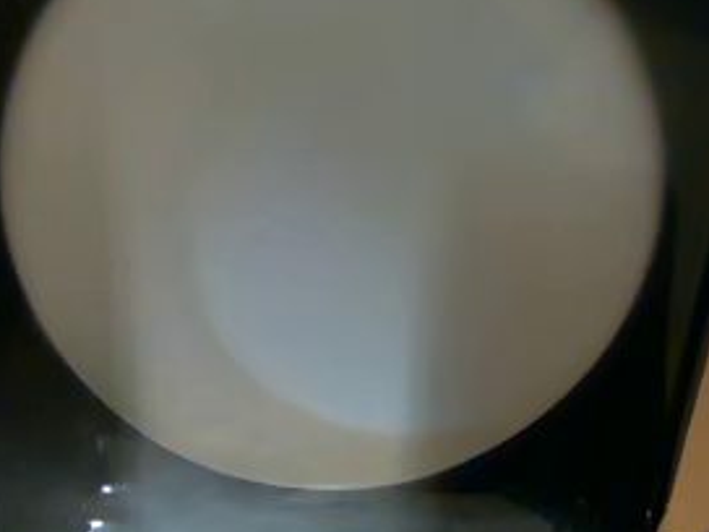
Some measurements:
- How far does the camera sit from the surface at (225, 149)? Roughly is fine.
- 69 mm.
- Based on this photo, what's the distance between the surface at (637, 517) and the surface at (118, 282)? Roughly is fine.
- 57 mm.
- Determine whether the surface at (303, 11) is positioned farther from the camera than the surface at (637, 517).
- No.
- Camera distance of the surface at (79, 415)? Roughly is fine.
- 79 mm.
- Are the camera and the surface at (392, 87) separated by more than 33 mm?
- Yes.
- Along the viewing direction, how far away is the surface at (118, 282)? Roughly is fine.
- 73 mm.
